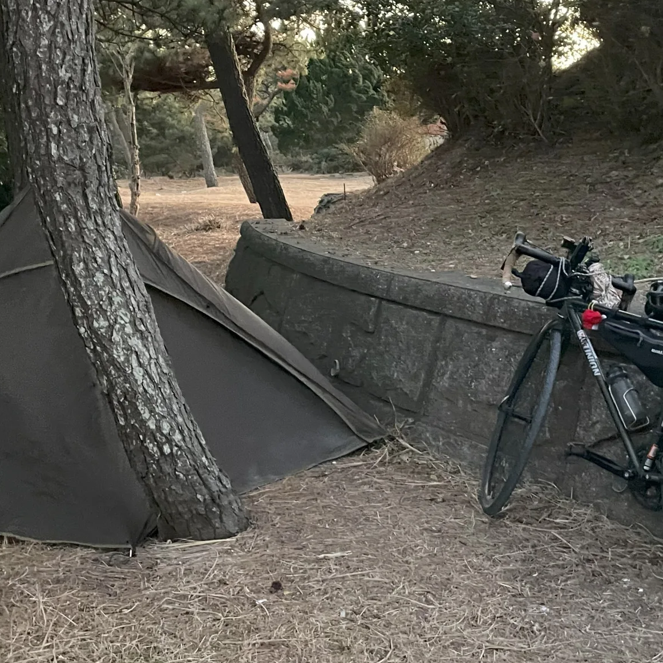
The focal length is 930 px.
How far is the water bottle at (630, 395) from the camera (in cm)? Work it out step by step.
Endpoints: (612, 366), (641, 430)
Actual span ≈ 25.0 cm
Span in the image = sqrt((641 - 612)^2 + (430 - 366)^2) = 70 px
Depth = focal length * actual span / span in the image = 930 * 25.0 / 70 = 332.1 cm
